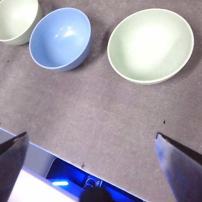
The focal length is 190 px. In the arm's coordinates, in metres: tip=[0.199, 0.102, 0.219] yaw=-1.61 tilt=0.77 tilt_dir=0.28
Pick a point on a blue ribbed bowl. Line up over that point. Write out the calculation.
Blue ribbed bowl: at (60, 38)
Spot straight below the gripper: (127, 157)
Offset right in the picture ≈ -0.135 m
Offset up in the picture ≈ 0.263 m
Picture right, in the arm's axes = (cos(yaw), sin(yaw)) = (cos(-1.61), sin(-1.61)) = (-0.039, -0.999)
Picture up, in the arm's axes = (-sin(yaw), cos(yaw)) = (0.999, -0.039)
Move = offset right * picture right + offset up * picture up = -0.135 * (-0.039, -0.999) + 0.263 * (0.999, -0.039) = (0.268, 0.125) m
New position = tip + move = (0.199, 0.102) + (0.268, 0.125) = (0.467, 0.227) m
Distance to move = sqrt(0.268^2 + 0.125^2) = 0.296 m
Lined up before moving (within 0.02 m)? 0.296 >= 0.02, so no
